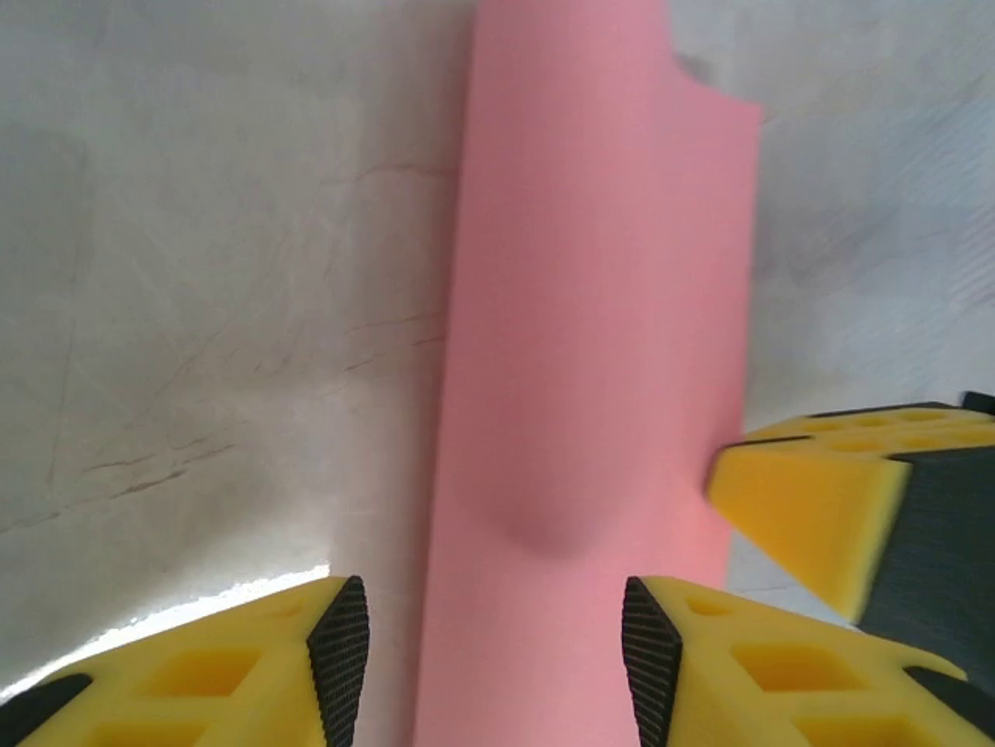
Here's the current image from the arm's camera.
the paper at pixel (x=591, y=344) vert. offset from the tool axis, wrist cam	1.8 centimetres up
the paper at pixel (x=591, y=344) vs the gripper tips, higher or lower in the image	higher
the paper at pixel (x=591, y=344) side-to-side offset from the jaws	2.3 centimetres to the right
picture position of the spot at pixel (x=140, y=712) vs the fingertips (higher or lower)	lower
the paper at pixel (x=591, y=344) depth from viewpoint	13.8 centimetres
